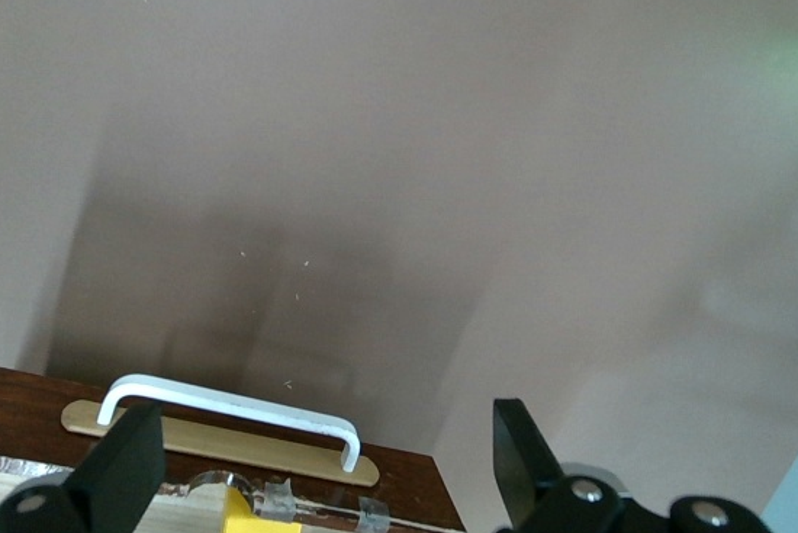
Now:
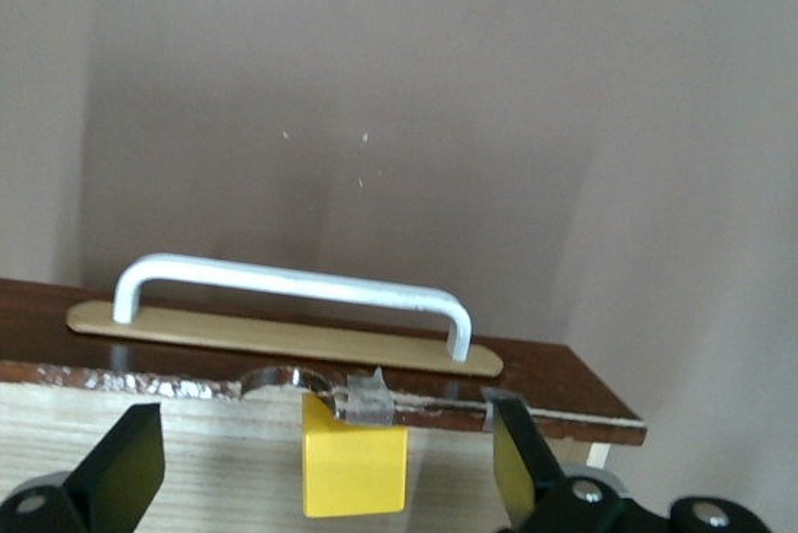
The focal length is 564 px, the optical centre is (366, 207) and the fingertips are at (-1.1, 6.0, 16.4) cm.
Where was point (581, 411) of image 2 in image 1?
[425, 521]
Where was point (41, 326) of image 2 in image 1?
[41, 423]
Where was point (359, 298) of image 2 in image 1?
[282, 422]
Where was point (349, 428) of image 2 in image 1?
[261, 519]
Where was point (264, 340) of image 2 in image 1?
[209, 446]
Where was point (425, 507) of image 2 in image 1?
out of view
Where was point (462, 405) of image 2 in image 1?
[343, 512]
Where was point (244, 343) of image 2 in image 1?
[194, 448]
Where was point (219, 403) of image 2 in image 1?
[171, 497]
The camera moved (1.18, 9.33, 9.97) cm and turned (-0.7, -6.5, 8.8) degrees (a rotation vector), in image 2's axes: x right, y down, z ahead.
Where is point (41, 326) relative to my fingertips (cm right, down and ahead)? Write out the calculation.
Same point in image 1: (41, 423)
Lens distortion: small
With the camera's turn undone = (41, 423) rotated by (0.7, 6.5, -8.8) degrees = (156, 444)
Disparity in y = 444 − 326 = 118 px
Pixels from centre = 444 − 207 = 237 px
Depth = (focal length × move down − pixels from centre × move ahead) / disparity = (564 × 9.33 − 237 × 9.97) / 118 = (5262.12 − 2362.89) / 118 = 2899.23 / 118 = 24.6 cm
Right of the camera ≈ -14.4 cm
Down from the camera ≈ 5.3 cm
From the fingertips = (right, down, depth) − fingertips = (-14.4, 5.3, 24.6) − (-1.1, 6.0, 16.4) = (-13.3, -0.7, 8.2) cm
Between the fingers? no
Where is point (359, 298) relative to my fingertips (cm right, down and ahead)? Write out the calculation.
Same point in image 1: (282, 422)
Lens distortion: small
With the camera's turn undone = (282, 422) rotated by (0.7, 6.5, -8.8) degrees = (379, 418)
Disparity in y = 418 − 298 = 120 px
Pixels from centre = 418 − 207 = 211 px
Depth = (focal length × move down − pixels from centre × move ahead) / disparity = (564 × 9.33 − 211 × 9.97) / 120 = (5262.12 − 2103.67) / 120 = 3158.45 / 120 = 26.3 cm
Right of the camera = (x − centre x) × depth / focal length = (359 − 366) × 26.3 / 564 = -0.3 cm
Down from the camera = (y − centre y) × depth / focal length = (298 − 207) × 26.3 / 564 = 4.2 cm
From the fingertips = (right, down, depth) − fingertips = (-0.3, 4.2, 26.3) − (-1.1, 6.0, 16.4) = (0.8, -1.8, 9.9) cm
Between the fingers? no
